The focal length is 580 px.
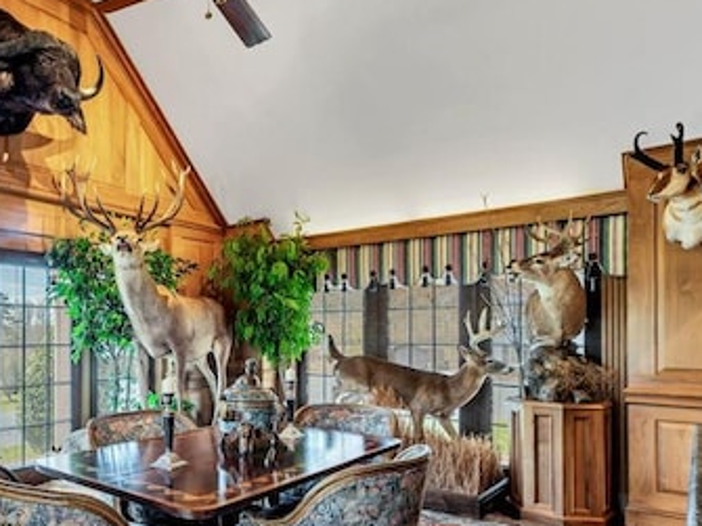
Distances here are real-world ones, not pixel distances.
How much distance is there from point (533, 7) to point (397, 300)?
109 inches

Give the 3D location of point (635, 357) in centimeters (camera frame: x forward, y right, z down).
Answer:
(452, 197, 71)

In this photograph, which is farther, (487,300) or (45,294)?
(487,300)

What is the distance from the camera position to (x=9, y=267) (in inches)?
168

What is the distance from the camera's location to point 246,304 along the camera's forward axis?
18.4ft

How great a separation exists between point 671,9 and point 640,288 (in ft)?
5.79

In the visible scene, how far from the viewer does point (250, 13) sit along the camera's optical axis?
3470 mm

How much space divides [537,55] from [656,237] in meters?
1.52

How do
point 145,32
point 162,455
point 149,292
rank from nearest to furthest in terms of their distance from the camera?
1. point 162,455
2. point 149,292
3. point 145,32

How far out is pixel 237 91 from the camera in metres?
5.24

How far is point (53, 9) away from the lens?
4768mm

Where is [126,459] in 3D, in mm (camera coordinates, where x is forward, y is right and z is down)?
(2431, -1035, 908)

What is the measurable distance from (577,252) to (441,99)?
5.14 ft

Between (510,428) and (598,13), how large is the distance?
2.88 m

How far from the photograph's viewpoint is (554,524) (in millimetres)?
4267

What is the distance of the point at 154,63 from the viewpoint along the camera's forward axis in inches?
210

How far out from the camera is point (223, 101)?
5.37 metres

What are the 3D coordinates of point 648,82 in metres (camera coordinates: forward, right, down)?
(4.30, 1.83, -1.11)

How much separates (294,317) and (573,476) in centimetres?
265

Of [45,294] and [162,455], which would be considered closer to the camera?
[162,455]

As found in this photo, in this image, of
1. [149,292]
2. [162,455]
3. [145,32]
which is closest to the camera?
[162,455]

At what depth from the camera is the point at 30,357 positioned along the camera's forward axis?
4326 mm

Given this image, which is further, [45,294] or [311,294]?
[311,294]
